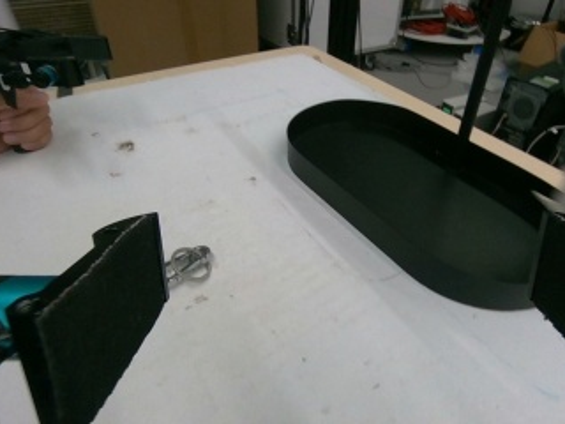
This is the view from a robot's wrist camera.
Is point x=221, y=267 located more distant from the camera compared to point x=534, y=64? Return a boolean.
False
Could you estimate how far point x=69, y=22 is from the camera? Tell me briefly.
Approximately 1762 mm.
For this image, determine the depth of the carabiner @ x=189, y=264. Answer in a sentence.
That's 282 mm.
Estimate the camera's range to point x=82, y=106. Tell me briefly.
Roughly 509 mm from the viewpoint.
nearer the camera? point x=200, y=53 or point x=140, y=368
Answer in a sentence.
Pretty sure it's point x=140, y=368.
